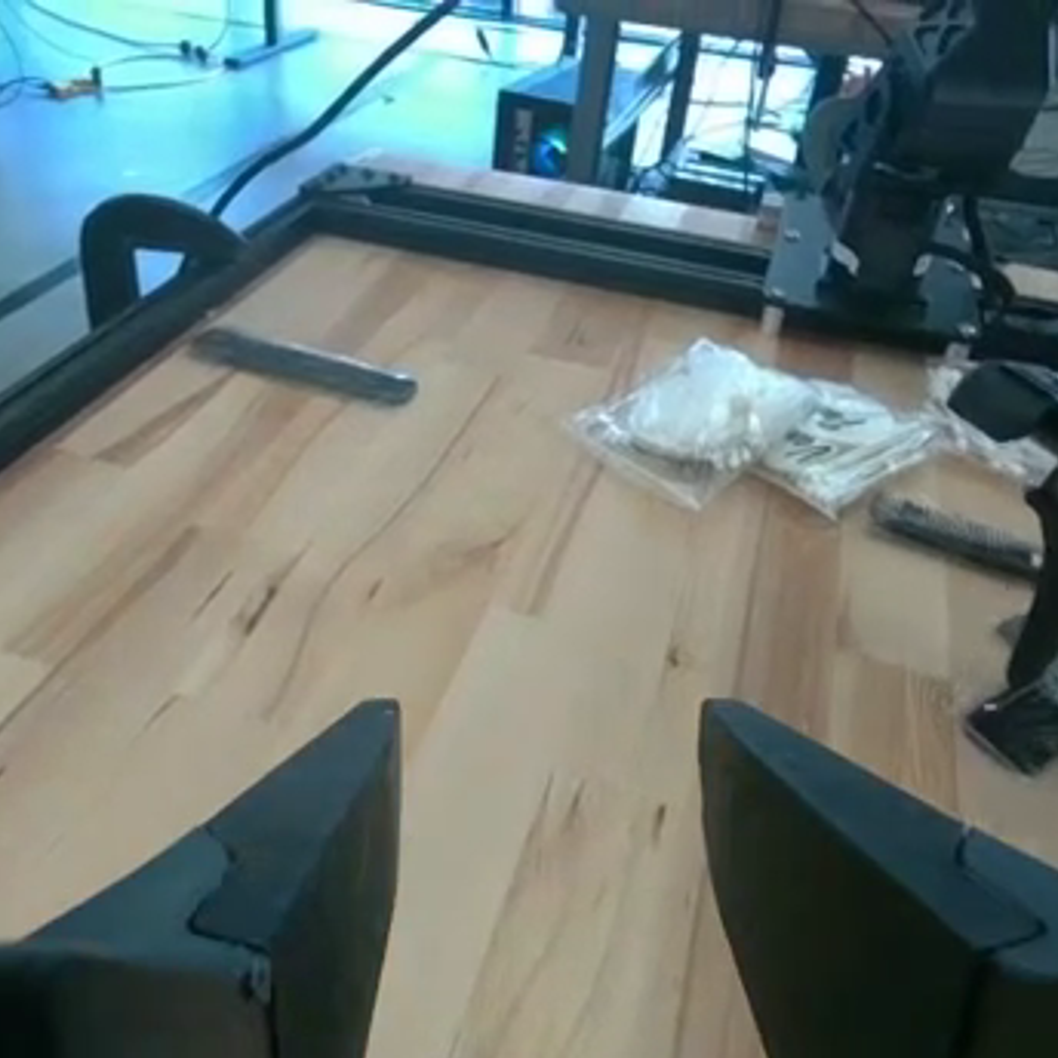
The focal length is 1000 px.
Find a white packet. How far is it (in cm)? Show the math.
Location: (684, 432)
Edge pixels: (625, 474), (749, 359)
Span in the image = sqrt((749 - 625)**2 + (474 - 359)**2) = 169 px
Physical span ~ 8.1 cm
Distance = focal length * physical span / span in the image = 1000 * 8.1 / 169 = 47.9 cm
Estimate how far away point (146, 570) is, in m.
0.395
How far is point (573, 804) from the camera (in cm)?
32.0
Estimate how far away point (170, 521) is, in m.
0.421
